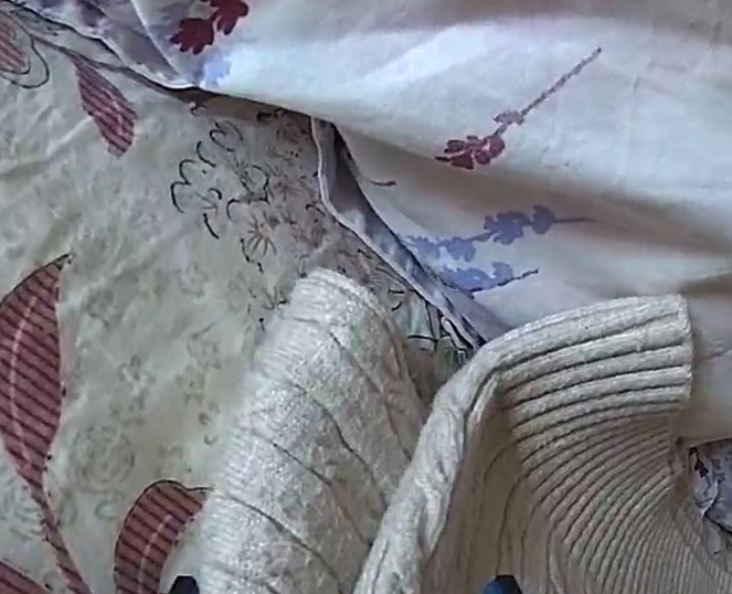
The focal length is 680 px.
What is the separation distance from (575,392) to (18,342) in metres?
0.120

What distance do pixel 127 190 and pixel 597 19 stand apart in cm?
9.5

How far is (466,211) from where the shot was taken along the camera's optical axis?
0.155 m

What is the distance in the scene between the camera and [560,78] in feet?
0.378

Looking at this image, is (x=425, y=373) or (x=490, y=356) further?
(x=425, y=373)

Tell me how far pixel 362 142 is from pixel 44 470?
0.094 meters

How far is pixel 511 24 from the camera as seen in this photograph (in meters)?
0.112

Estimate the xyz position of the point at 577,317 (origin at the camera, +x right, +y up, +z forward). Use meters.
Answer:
(0.048, -0.003, 0.148)

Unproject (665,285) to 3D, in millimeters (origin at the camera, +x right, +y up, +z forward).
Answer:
(68, 5, 145)

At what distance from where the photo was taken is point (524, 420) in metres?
0.155

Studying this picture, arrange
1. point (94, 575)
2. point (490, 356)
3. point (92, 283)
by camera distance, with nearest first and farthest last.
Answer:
point (94, 575) → point (92, 283) → point (490, 356)

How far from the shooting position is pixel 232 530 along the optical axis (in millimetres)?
107

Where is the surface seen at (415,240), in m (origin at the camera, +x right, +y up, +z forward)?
(0.012, 0.014, 0.169)

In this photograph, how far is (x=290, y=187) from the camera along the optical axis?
16.7cm

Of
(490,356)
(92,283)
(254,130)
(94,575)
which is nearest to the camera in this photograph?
(94,575)

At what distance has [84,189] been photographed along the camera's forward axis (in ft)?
0.409

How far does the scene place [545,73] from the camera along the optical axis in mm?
115

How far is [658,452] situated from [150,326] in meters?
0.151

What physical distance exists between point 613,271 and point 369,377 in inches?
2.49

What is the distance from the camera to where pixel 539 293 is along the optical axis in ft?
0.532

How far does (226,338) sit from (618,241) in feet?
0.286

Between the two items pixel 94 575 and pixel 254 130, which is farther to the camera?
pixel 254 130

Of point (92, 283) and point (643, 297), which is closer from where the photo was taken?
point (92, 283)
